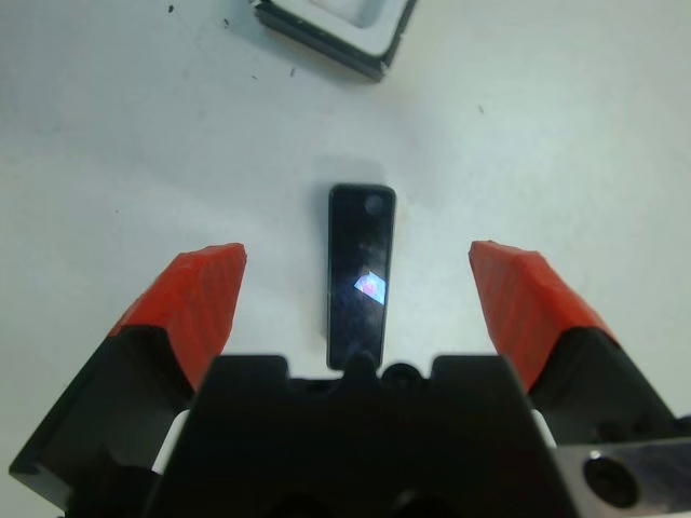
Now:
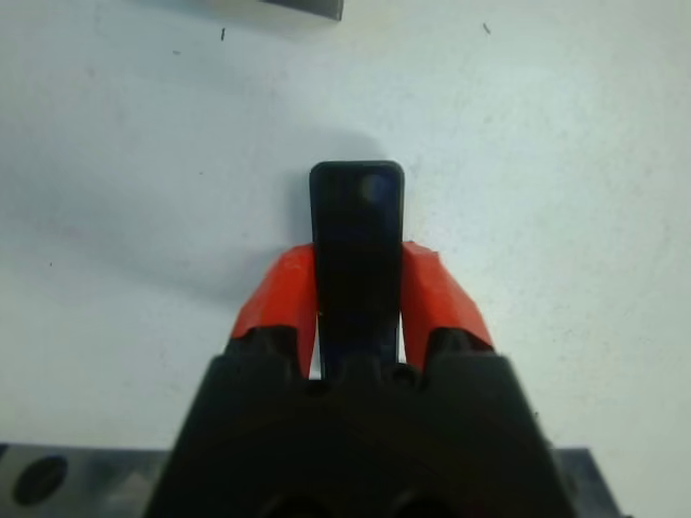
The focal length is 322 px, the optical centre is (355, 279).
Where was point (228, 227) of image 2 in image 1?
[263, 212]
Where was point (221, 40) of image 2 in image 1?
[290, 76]
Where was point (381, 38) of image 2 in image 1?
[405, 101]
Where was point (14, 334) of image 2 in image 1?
[67, 261]
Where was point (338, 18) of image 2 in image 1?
[378, 81]
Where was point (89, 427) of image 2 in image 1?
hidden
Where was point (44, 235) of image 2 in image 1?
[115, 189]
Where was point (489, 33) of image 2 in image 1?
[483, 113]
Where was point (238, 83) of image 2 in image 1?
[295, 110]
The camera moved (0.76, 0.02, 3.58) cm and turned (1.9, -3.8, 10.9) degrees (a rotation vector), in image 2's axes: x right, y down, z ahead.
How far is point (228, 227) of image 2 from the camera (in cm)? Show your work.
Match in image 1: (263, 212)
Lens distortion: small
Without the rotation = (263, 212) rotated by (-1.9, 3.8, -10.9) degrees = (276, 240)
Parallax in x = 276 - 228 = 48 px
Pixels from centre = 276 - 355 = -79 px
Depth = (focal length * move right - pixels from centre * move ahead) / parallax = (322 * 0.76 - (-79) * 3.58) / 48 = (244.72 - (-282.82)) / 48 = 527.54 / 48 = 11.0 cm
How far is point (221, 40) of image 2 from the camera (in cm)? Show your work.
Match in image 1: (290, 76)
Lens distortion: small
Without the rotation = (290, 76) rotated by (-1.9, 3.8, -10.9) degrees = (278, 107)
Parallax in y = 107 - 40 = 67 px
Pixels from centre = 107 - 279 = -172 px
Depth = (focal length * move down - pixels from centre * move ahead) / parallax = (322 * 0.02 - (-172) * 3.58) / 67 = (6.44 - (-615.76)) / 67 = 622.2 / 67 = 9.3 cm
